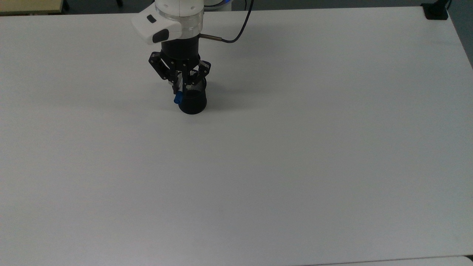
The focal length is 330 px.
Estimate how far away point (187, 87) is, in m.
0.755
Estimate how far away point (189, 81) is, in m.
0.740
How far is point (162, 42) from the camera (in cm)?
64.8
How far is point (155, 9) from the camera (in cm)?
59.3
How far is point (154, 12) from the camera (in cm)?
59.0
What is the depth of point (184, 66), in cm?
69.1
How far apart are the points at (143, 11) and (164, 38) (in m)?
0.063
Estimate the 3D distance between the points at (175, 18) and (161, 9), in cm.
3.0
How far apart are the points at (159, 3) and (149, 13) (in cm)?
3.1
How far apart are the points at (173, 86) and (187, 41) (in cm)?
15.1
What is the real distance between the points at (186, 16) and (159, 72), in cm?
18.5
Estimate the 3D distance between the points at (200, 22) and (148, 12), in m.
0.094
